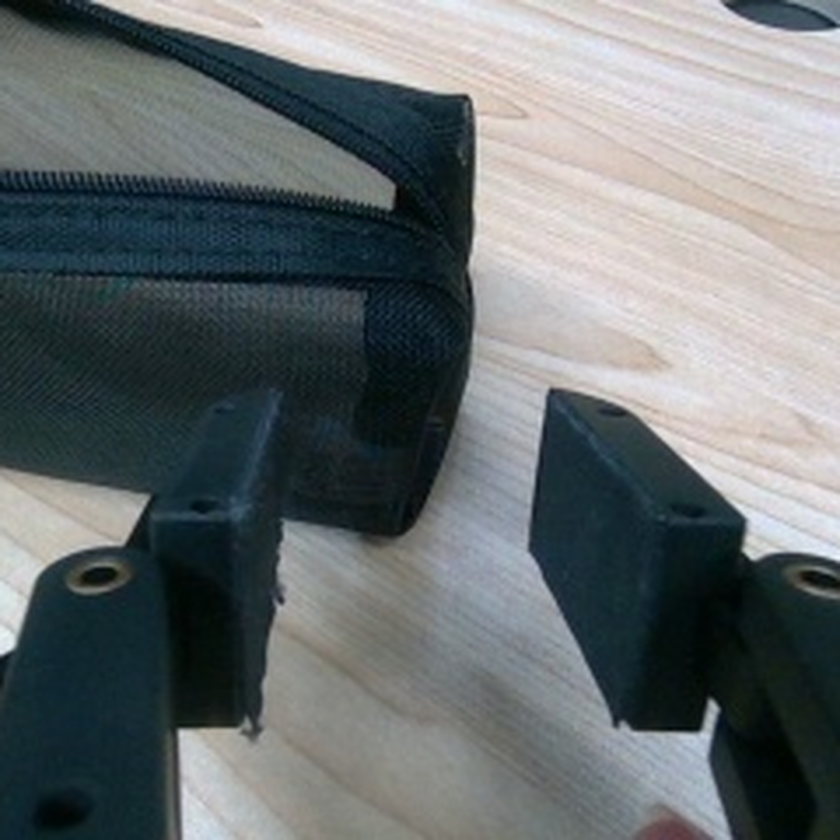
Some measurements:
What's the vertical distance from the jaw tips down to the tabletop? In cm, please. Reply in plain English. The drop is 4.2 centimeters.
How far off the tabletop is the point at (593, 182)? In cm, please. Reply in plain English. It's 0.0 centimeters up.
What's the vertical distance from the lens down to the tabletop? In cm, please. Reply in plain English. It's 14.1 centimeters up.
